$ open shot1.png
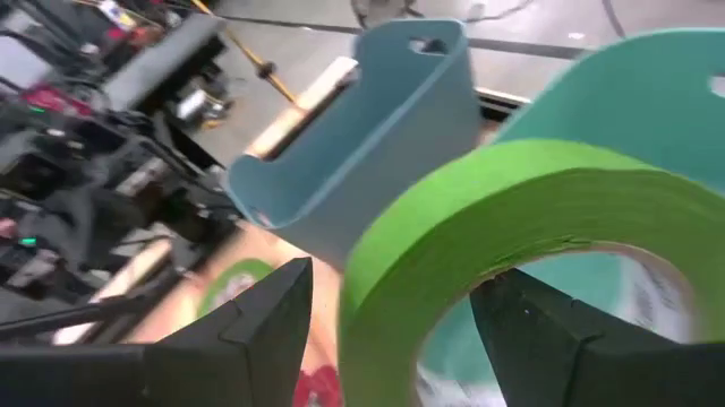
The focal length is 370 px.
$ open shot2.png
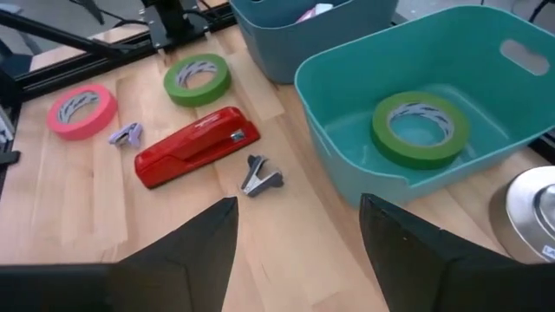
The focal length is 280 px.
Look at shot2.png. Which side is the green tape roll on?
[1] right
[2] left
1
